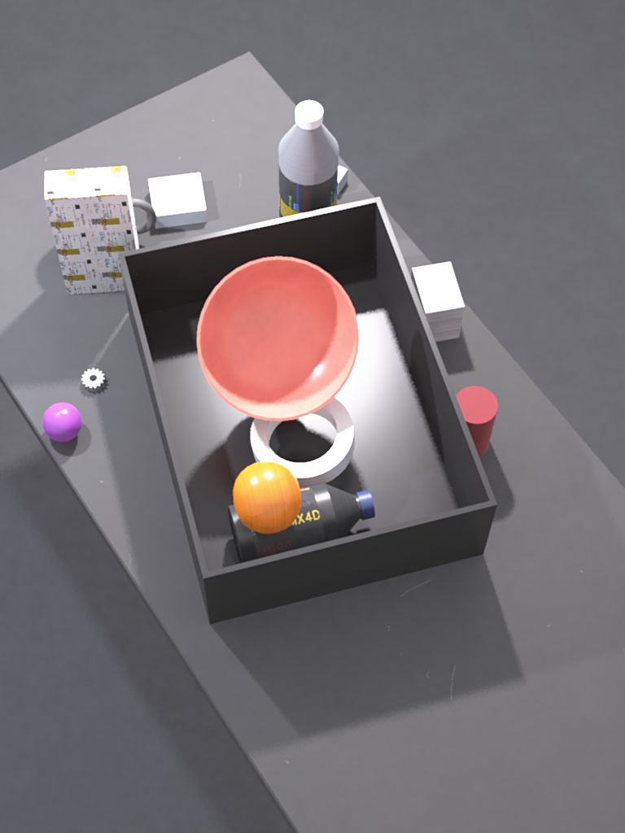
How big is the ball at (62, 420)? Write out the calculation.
Real size: about 4.1 cm
Opposite edges: (48, 435), (75, 408)
Size in the image = sqrt((75 - 48)^2 + (435 - 408)^2) = 38 px
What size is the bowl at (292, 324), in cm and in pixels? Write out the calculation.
Real size: about 17.1 cm
Opposite edges: (220, 396), (336, 281)
Size in the image = sqrt((336 - 220)^2 + (396 - 281)^2) = 163 px
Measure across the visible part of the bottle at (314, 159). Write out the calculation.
Real size: about 6.6 cm
Opposite edges: (278, 159), (338, 159)
Size in the image = 338 - 278 = 60 px
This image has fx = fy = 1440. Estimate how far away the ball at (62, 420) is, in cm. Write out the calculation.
Distance = focal length * real size / size in the image = 1440 * 4.1 / 38 = 155.4 cm
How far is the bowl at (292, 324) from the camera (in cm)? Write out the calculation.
Distance = focal length * real size / size in the image = 1440 * 17.1 / 163 = 151.1 cm
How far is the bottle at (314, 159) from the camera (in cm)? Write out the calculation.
Distance = focal length * real size / size in the image = 1440 * 6.6 / 60 = 158.4 cm
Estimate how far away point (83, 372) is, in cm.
164.1
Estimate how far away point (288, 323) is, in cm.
155.5
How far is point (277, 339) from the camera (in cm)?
155.5
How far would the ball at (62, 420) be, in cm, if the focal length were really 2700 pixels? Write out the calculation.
Distance = focal length * real size / size in the image = 2700 * 4.1 / 38 = 291.3 cm
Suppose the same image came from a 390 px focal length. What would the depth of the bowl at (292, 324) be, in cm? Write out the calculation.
Distance = focal length * real size / size in the image = 390 * 17.1 / 163 = 40.9 cm
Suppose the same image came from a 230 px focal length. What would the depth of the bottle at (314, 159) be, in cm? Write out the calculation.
Distance = focal length * real size / size in the image = 230 * 6.6 / 60 = 25.3 cm
